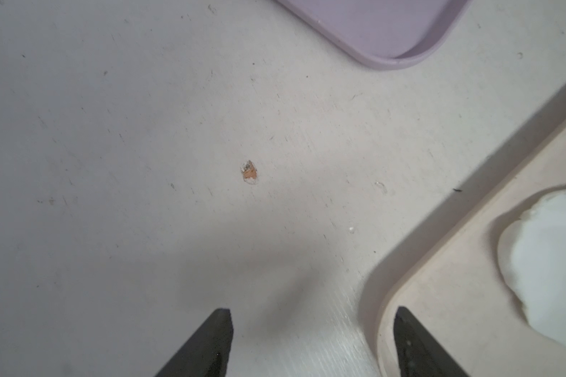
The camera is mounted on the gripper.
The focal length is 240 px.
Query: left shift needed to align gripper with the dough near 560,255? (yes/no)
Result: No
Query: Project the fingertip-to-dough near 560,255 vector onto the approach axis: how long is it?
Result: That'd be 33 millimeters.
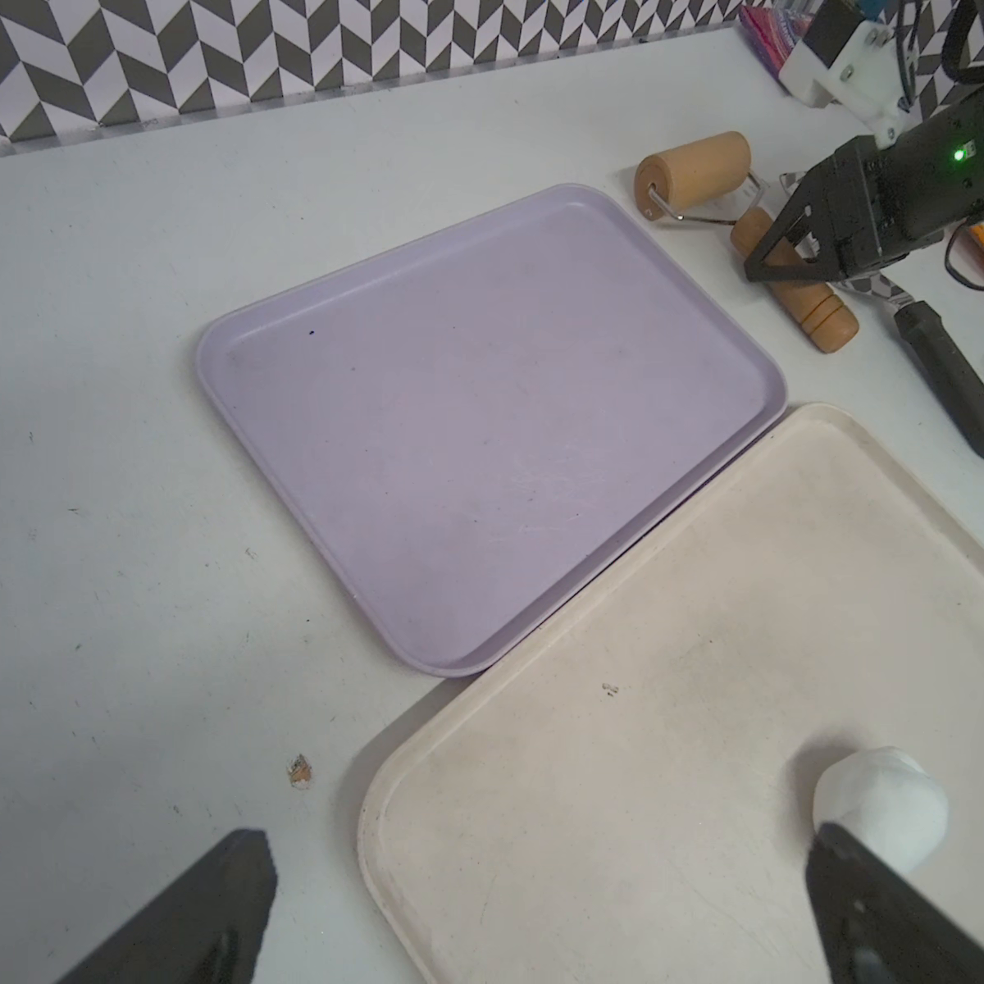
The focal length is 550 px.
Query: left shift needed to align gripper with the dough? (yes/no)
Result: No
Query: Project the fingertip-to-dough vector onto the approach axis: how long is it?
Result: That'd be 100 millimeters.
